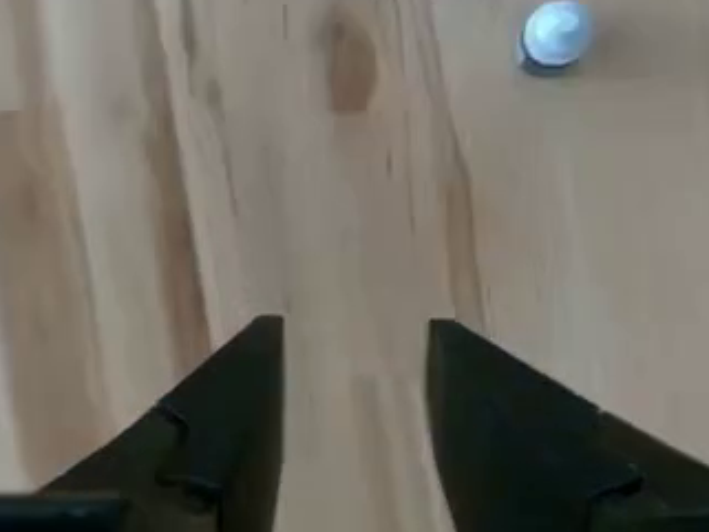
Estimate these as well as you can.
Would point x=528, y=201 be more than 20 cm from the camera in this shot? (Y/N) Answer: Y
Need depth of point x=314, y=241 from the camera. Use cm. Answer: approximately 25.7 cm
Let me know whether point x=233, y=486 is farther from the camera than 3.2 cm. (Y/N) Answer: Y
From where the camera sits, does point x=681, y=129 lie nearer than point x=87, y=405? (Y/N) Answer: Y
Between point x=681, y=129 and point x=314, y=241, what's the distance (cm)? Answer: approximately 12.7 cm
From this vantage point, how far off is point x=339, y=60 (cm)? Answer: approximately 24.7 cm
